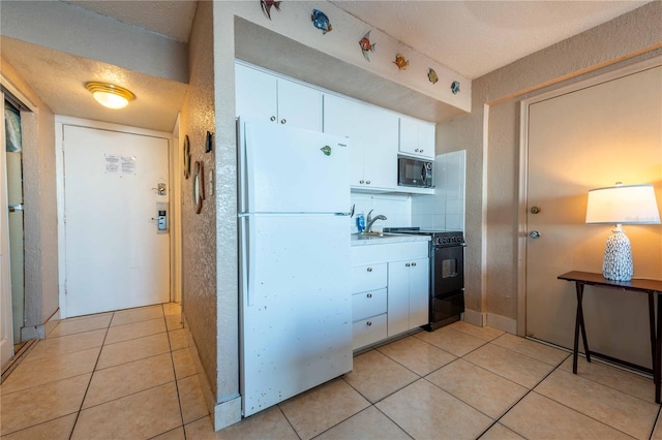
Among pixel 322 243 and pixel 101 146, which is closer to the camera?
pixel 322 243

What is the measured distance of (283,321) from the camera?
1.54 m

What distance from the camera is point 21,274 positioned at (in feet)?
7.36

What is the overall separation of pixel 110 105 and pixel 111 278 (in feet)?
6.21

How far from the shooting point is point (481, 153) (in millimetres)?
2693

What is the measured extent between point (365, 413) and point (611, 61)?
286cm

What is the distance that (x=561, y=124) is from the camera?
222cm

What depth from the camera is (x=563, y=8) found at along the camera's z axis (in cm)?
178

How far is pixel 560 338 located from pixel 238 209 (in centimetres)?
270

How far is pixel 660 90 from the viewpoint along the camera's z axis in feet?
5.85

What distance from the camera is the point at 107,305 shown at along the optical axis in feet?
9.88

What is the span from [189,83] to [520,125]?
111 inches

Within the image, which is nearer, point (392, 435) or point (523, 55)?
point (392, 435)

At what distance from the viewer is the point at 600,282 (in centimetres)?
174

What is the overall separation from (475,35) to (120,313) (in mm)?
4287

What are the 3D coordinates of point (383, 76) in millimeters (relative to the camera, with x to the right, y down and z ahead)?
(400, -1098, 2080)

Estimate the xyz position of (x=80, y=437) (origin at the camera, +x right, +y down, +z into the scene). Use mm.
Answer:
(-1227, 1065, 1328)

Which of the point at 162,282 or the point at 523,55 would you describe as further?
the point at 162,282

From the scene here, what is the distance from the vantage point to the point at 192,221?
2115mm

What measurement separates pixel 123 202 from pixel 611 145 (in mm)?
4528

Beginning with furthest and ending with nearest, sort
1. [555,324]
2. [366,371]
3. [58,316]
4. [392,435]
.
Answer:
[58,316]
[555,324]
[366,371]
[392,435]

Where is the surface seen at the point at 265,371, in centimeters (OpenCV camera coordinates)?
(-36, 83, 148)

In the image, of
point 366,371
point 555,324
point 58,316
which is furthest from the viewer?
point 58,316
